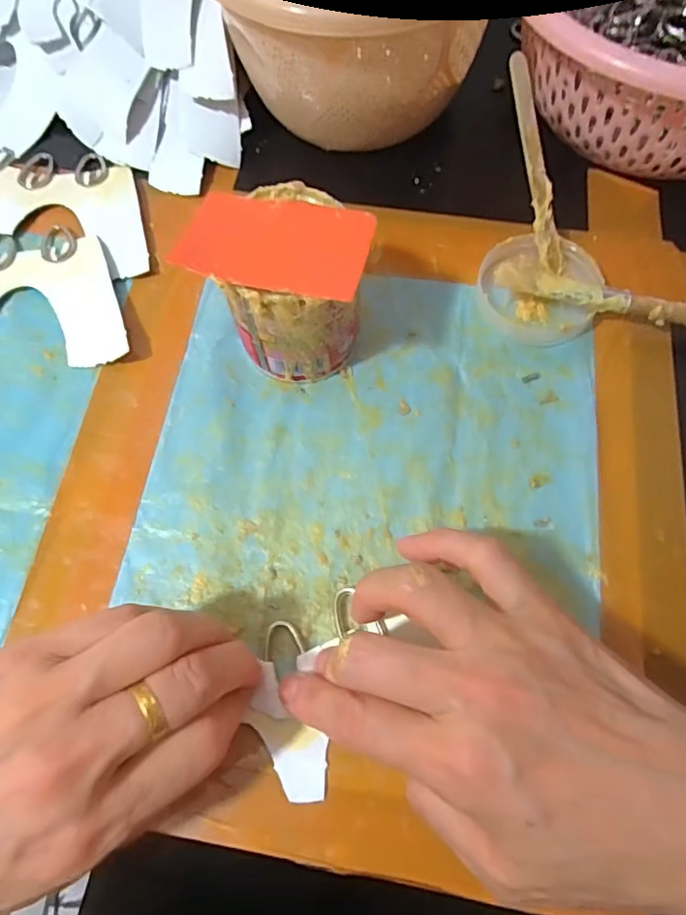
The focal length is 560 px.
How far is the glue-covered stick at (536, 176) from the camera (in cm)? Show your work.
Opposite edges: (517, 51), (552, 274)
Actual size ≈ 12.1 cm
Size in pixels = sqrt((552 - 517)^2 + (274 - 51)^2) = 226 px
Distance = focal length * actual size / size in pixels = 560 * 12.1 / 226 = 30.0 cm
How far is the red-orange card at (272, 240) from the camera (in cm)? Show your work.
Opposite edges: (181, 235), (367, 260)
Actual size ≈ 8.2 cm
Size in pixels = sqrt((367 - 181)^2 + (260 - 235)^2) = 188 px
Distance = focal length * actual size / size in pixels = 560 * 8.2 / 188 = 24.4 cm
